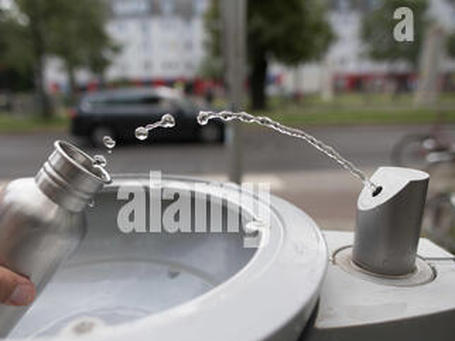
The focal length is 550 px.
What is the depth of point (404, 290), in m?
0.49
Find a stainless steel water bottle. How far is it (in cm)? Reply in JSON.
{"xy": [21, 242], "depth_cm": 46.0}
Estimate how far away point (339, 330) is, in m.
0.45
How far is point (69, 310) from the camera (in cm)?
63.4
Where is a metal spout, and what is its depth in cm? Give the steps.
Position in the image: (390, 221)
Endpoints: (377, 273), (403, 169)
Apparent size = √((403 - 377)² + (273 - 169)²) = 107 px
Actual size ≈ 9.8 cm
Depth = focal length × actual size / apparent size = 550 × 9.8 / 107 = 50.4 cm
